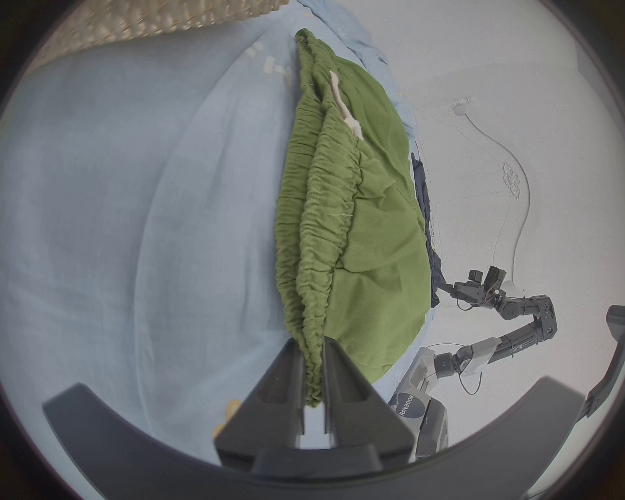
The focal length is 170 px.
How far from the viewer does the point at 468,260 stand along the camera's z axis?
0.711 meters

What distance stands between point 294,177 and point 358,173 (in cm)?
4.2

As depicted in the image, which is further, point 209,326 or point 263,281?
point 263,281

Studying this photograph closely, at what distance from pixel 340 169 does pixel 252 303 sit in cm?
8.6

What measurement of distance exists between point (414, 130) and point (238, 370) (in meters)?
1.023

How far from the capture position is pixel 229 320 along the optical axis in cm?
6.8

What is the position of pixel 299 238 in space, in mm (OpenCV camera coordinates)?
(-7, -6, 88)

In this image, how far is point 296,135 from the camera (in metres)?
0.094

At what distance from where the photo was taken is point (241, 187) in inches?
3.04

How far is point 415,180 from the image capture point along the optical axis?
56.5cm

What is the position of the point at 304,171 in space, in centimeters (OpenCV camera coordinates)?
(-0.4, -4.6, 9.3)

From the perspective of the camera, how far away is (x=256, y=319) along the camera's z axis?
0.255 ft

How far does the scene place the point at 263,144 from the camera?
0.087 metres

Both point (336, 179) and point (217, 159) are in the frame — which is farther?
point (336, 179)

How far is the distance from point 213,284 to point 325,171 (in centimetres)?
8.0

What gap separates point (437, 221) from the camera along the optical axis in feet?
2.803

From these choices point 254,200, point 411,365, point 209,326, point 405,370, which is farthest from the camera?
point 411,365

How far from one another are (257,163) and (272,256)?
0.052 metres

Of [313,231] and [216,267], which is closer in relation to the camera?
[216,267]

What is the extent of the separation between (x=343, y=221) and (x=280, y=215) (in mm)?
36

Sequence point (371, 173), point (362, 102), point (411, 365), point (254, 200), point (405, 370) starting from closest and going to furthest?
1. point (254, 200)
2. point (371, 173)
3. point (362, 102)
4. point (405, 370)
5. point (411, 365)

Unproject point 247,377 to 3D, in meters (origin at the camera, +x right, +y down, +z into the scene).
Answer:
(-0.032, 0.063, 0.068)

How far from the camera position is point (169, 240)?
2.07 inches
